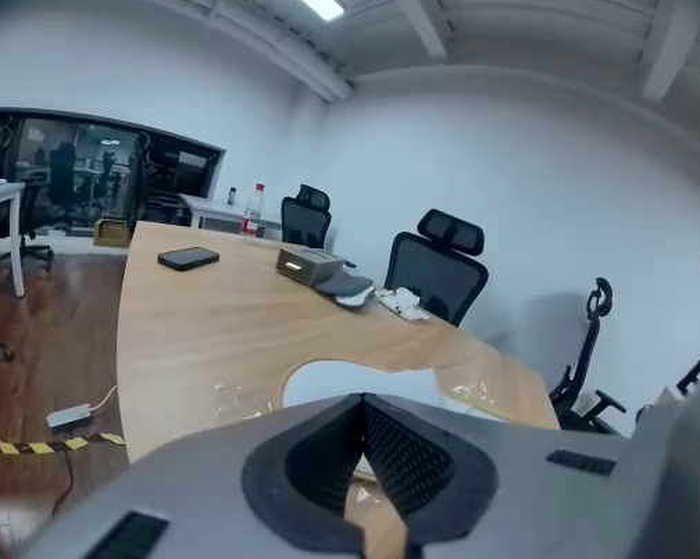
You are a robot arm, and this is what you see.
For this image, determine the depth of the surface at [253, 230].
About 80.3 cm.
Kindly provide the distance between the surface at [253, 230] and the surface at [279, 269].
About 34.6 cm.
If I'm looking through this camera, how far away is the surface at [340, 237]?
About 206.4 cm.
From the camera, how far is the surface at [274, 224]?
About 194.8 cm.
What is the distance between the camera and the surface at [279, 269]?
About 57.3 cm.
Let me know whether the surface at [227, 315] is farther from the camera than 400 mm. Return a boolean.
False
